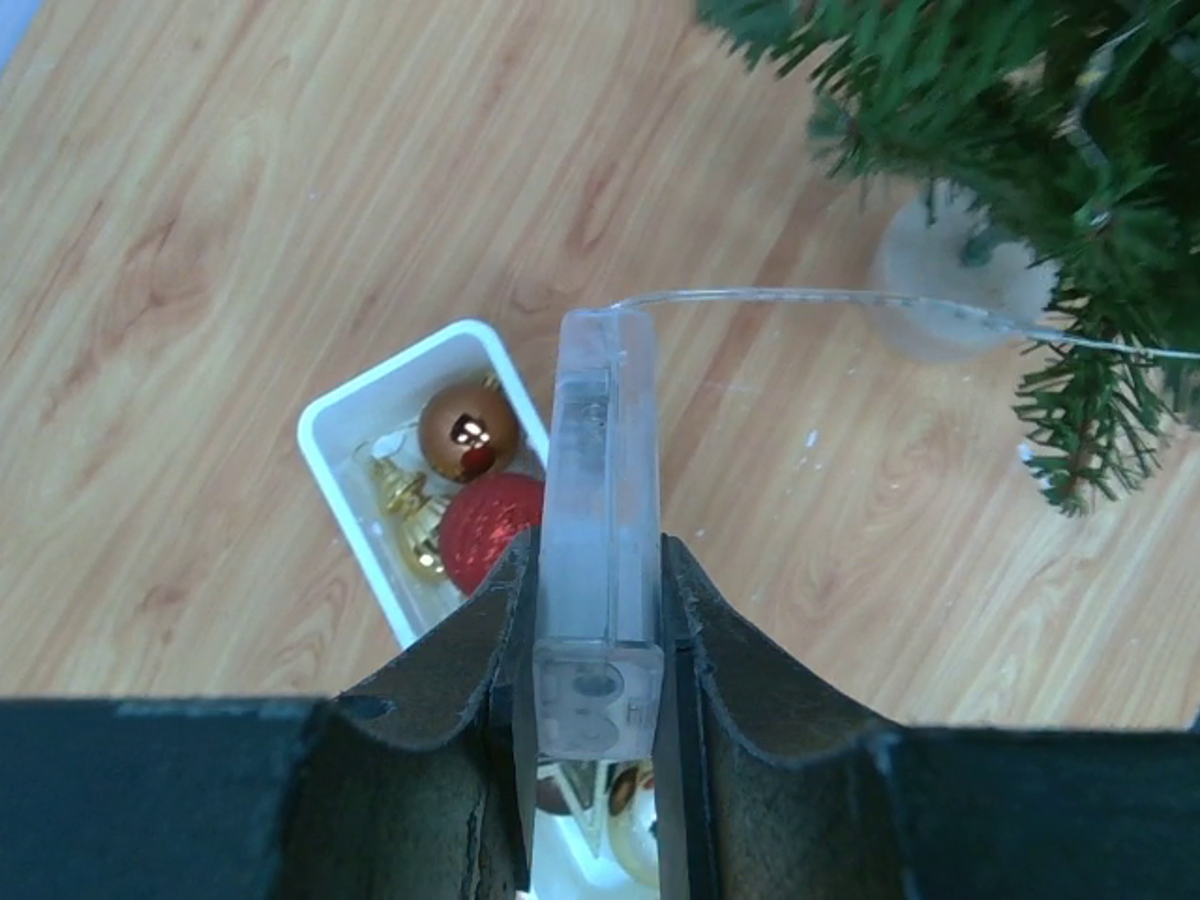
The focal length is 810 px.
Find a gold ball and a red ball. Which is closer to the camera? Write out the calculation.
Gold ball: pixel (469, 432), depth: about 36.5 cm
Red ball: pixel (497, 507), depth: about 32.9 cm
Comparison: 32.9 < 36.5
Answer: red ball
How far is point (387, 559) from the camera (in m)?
0.359
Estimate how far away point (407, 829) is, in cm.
5.1
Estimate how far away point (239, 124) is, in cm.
43.6
